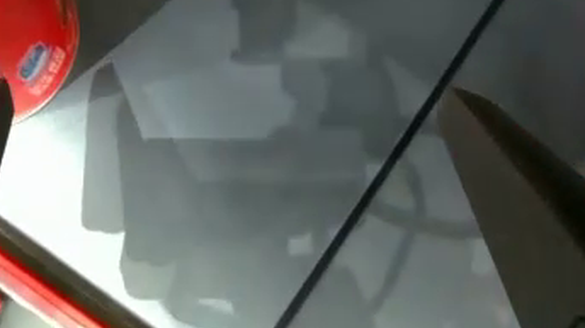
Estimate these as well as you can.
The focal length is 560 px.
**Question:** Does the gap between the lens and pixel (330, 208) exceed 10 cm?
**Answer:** yep

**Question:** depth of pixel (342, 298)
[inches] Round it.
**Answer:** approximately 8 in

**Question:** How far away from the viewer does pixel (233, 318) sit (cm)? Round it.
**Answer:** approximately 20 cm

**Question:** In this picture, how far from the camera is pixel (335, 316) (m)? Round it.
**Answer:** approximately 0.21 m

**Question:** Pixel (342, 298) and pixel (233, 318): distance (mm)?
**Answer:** approximately 39 mm

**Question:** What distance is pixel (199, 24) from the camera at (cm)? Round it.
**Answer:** approximately 20 cm

